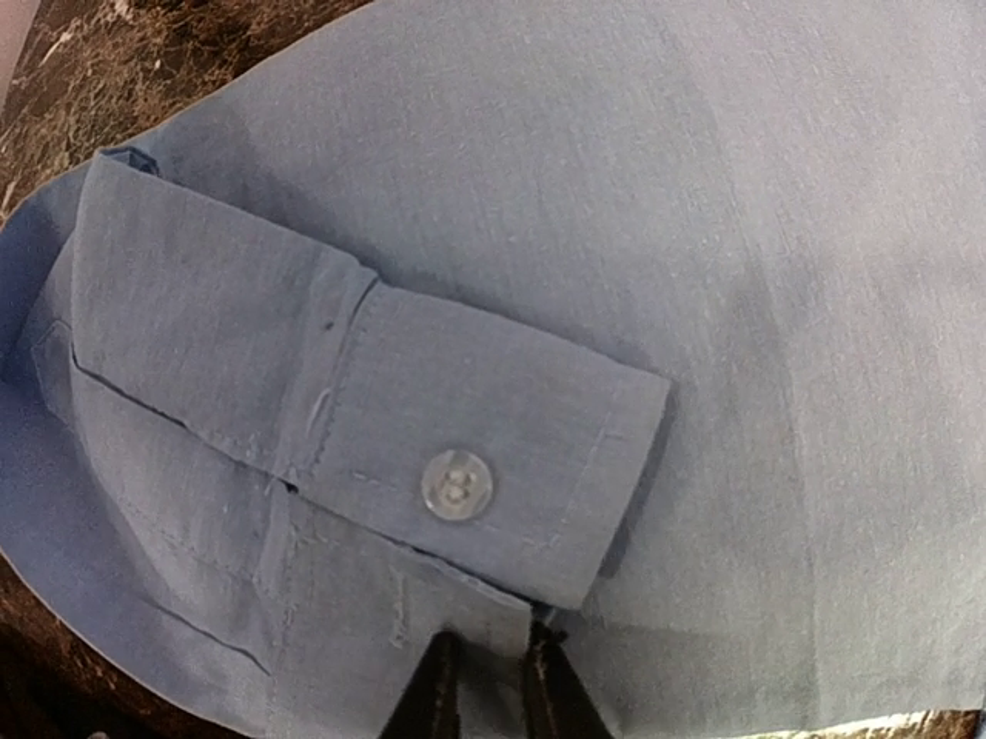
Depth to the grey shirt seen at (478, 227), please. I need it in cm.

It's about 9.7 centimeters away.

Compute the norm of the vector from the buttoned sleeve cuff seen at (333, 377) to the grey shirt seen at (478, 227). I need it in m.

Straight line: 0.039 meters.

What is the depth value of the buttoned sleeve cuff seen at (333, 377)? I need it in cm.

Roughly 9.2 centimeters from the viewpoint.

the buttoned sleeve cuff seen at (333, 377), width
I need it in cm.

It measures about 4.1 centimeters.

